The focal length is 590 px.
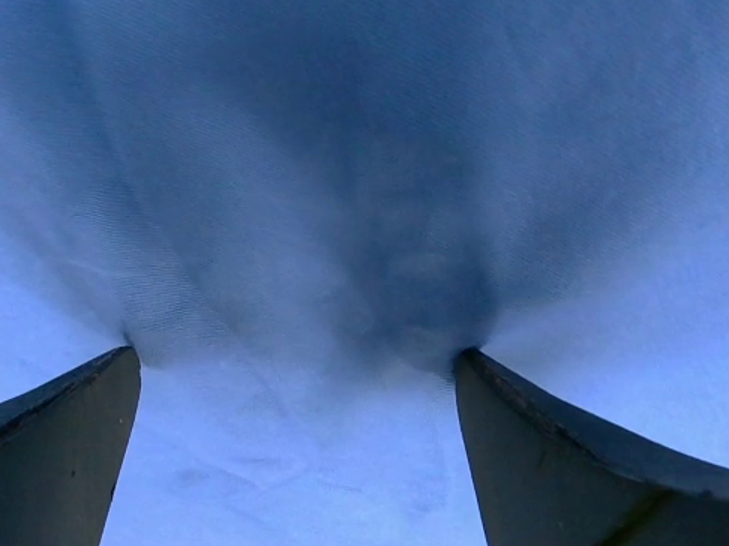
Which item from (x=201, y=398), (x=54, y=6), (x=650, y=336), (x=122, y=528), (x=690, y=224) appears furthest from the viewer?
(x=122, y=528)

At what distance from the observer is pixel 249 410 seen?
0.178m

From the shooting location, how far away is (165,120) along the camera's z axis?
4.41 inches

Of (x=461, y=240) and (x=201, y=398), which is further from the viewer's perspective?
(x=201, y=398)

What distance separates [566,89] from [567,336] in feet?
0.211

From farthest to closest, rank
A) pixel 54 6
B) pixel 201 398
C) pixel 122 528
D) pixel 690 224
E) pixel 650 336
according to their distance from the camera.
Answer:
pixel 122 528 > pixel 201 398 > pixel 650 336 > pixel 690 224 > pixel 54 6

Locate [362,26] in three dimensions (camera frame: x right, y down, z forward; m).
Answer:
(0.000, -0.041, 0.098)

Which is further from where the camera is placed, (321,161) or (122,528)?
(122,528)

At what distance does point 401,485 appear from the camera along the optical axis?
203 millimetres

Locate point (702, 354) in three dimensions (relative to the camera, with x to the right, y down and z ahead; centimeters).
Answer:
(8.1, 2.0, 14.6)

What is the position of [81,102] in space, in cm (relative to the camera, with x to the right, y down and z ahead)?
(-5.5, -3.3, 11.1)

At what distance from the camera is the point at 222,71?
0.105 meters

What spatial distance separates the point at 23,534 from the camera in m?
0.086

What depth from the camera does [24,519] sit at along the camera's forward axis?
87 millimetres

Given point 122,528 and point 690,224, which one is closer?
point 690,224

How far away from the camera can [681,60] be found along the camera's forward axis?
100 mm

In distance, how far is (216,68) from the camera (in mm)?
105

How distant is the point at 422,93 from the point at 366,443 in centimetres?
11.7

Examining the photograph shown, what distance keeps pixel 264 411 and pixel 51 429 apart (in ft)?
0.282

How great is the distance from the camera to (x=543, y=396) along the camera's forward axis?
4.32 inches

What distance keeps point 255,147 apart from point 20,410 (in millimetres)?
64

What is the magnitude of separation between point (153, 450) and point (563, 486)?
15.7 cm

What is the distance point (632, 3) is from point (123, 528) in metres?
0.264
